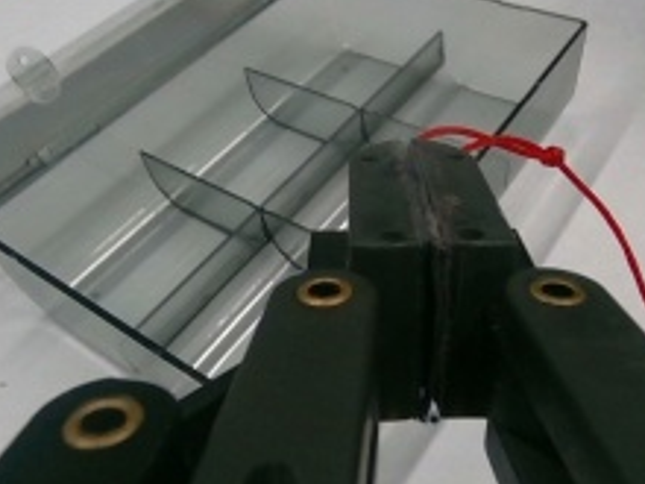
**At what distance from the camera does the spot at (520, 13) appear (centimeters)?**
That's 23.4 cm.

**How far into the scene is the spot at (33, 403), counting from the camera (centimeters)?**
The depth is 20.6 cm.

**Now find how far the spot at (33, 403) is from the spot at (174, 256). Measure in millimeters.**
65 mm

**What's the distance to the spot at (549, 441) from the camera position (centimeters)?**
7.2 cm.

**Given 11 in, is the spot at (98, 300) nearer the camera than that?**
Yep.

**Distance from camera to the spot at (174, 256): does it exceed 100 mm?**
Yep.

